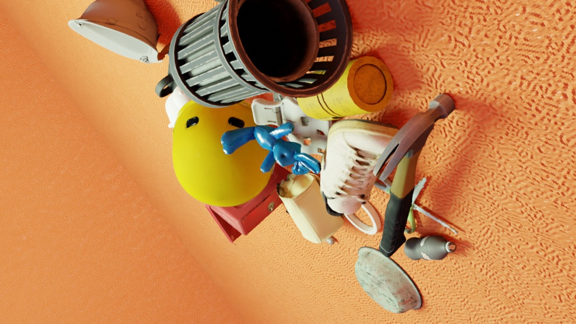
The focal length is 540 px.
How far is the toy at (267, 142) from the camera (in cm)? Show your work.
Edges: (220, 139), (320, 169)
True size across the line of sight ~ 16.7 cm
Apparent size = sqrt((320 - 220)**2 + (169 - 139)**2) = 104 px
Distance = focal length * true size / apparent size = 540 * 16.7 / 104 = 86.7 cm
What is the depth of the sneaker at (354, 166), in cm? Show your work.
Edges: (369, 120), (331, 210)
True size across the line of sight ~ 14.0 cm
Apparent size = sqrt((369 - 331)**2 + (210 - 120)**2) = 98 px
Distance = focal length * true size / apparent size = 540 * 14.0 / 98 = 77.1 cm
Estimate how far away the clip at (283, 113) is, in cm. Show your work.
Edges: (252, 100), (326, 146)
True size across the line of sight ~ 14.1 cm
Apparent size = sqrt((326 - 252)**2 + (146 - 100)**2) = 87 px
Distance = focal length * true size / apparent size = 540 * 14.1 / 87 = 87.5 cm
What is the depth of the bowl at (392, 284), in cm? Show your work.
Edges: (359, 249), (418, 308)
True size across the line of sight ~ 16.3 cm
Apparent size = sqrt((418 - 359)**2 + (308 - 249)**2) = 83 px
Distance = focal length * true size / apparent size = 540 * 16.3 / 83 = 106.0 cm
